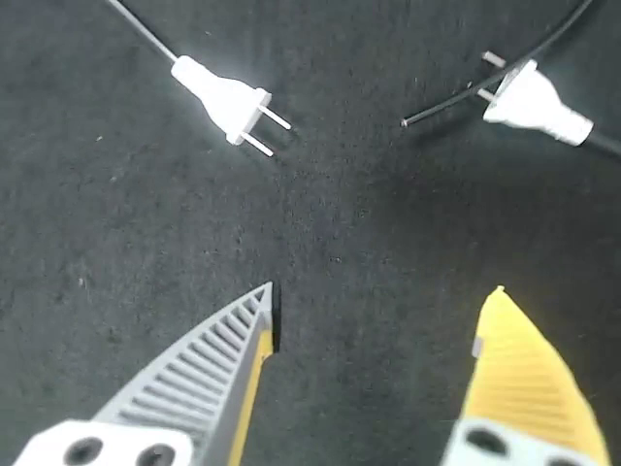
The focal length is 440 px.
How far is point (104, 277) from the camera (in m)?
0.196
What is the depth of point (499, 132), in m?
0.177
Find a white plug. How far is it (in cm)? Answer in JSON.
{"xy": [231, 102], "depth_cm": 17.1}
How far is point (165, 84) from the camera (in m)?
0.181
